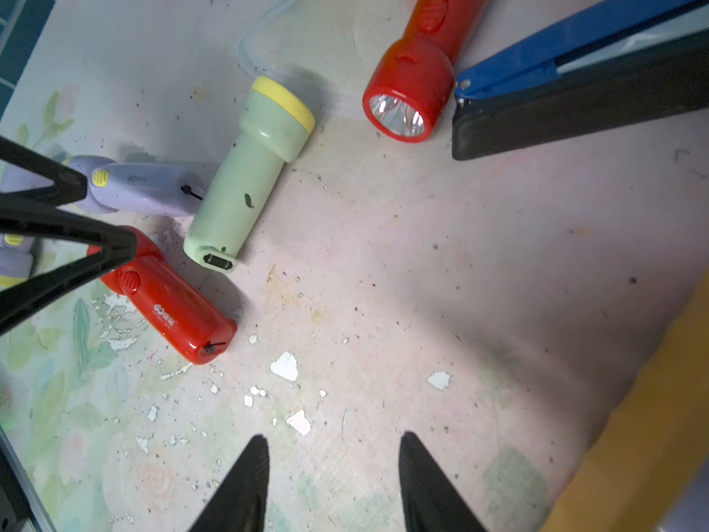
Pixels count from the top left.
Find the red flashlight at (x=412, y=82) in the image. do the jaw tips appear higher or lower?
Lower.
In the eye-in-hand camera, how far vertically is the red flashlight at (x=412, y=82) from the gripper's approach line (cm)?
Up: 10.2 centimeters.
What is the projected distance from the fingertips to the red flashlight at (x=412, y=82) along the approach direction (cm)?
11.9 centimeters.
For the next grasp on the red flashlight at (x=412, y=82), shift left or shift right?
Right.
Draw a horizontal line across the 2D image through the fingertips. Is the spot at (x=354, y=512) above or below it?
Below.
